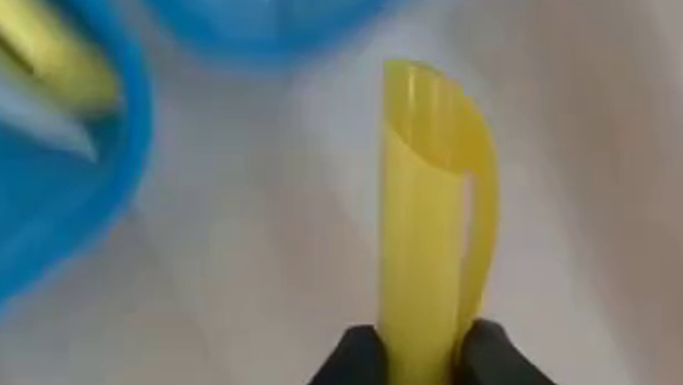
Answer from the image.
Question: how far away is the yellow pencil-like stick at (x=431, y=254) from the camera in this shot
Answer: 90 millimetres.

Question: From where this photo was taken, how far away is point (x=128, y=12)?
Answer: 163 millimetres.

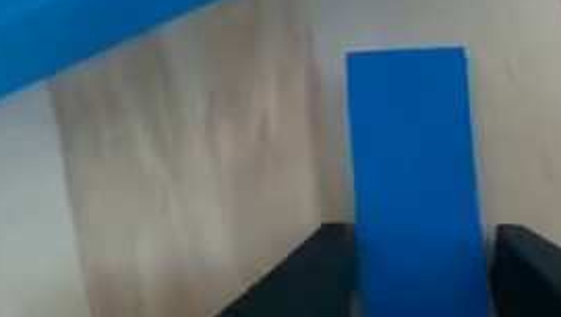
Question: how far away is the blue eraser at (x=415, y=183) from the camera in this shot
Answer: 101 millimetres.

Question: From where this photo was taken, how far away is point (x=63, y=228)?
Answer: 107 millimetres.

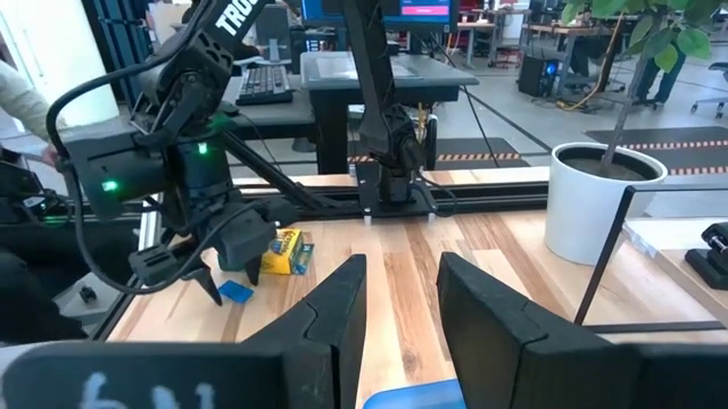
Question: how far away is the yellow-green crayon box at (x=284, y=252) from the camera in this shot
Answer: 492 millimetres.

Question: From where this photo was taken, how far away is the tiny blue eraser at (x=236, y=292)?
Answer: 464 millimetres.

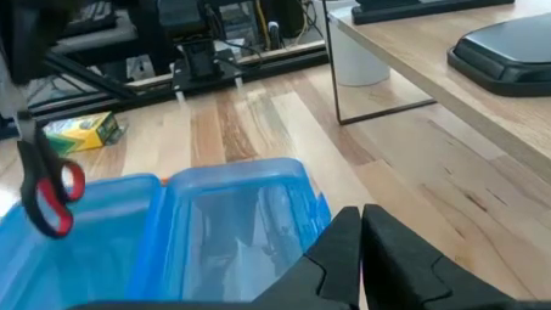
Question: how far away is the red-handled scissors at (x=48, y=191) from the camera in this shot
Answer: 364 millimetres.

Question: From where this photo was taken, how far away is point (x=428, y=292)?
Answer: 58 millimetres.

